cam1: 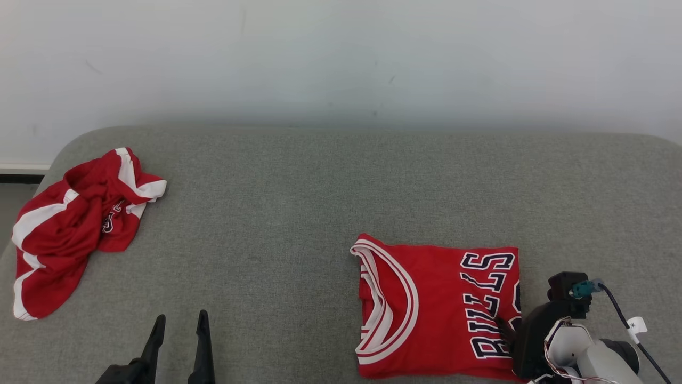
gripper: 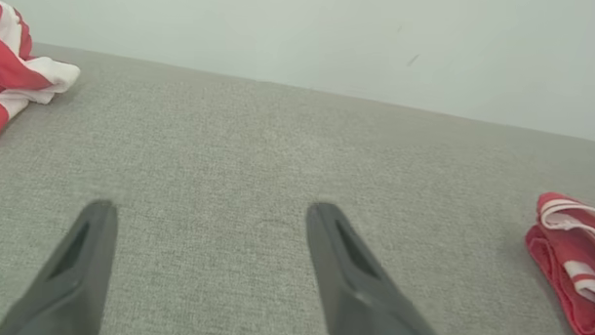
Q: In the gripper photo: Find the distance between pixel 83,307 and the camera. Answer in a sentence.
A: I'd say 0.075 meters.
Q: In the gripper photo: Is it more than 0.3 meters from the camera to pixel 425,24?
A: Yes.
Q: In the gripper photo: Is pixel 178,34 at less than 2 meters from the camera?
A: Yes.
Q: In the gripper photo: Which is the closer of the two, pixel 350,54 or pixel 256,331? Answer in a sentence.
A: Pixel 256,331 is nearer the lens.
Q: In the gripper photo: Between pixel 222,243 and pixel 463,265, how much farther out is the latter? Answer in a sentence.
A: Depth difference is 0.038 meters.
